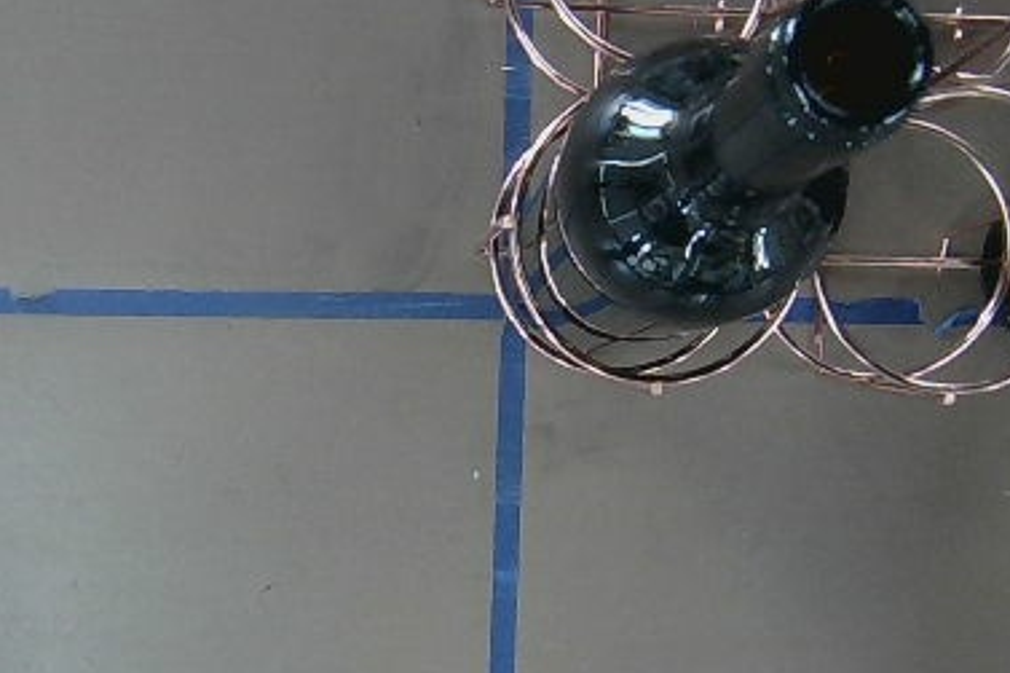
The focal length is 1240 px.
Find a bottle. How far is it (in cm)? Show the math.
Pixel: (703, 170)
Edge pixels: (628, 69), (845, 203)
Apparent span = sqrt((845 - 628)**2 + (203 - 69)**2) = 255 px
Physical span ~ 6.2 cm
Depth = focal length * physical span / apparent span = 1240 * 6.2 / 255 = 30.1 cm
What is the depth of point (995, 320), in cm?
45.3
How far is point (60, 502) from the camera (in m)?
0.477
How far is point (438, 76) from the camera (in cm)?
45.5
